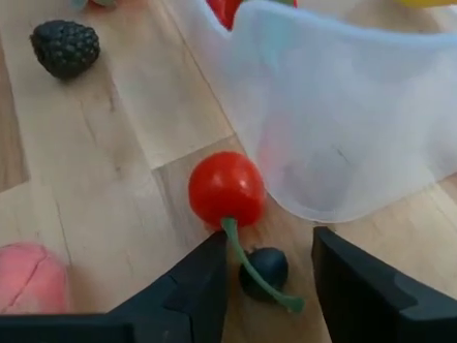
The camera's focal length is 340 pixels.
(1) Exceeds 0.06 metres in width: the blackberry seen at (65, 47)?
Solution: no
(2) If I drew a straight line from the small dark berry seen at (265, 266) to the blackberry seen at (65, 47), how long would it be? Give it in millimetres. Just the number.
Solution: 121
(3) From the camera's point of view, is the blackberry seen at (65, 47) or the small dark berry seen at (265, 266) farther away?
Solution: blackberry
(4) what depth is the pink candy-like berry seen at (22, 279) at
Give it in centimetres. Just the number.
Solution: 9.0
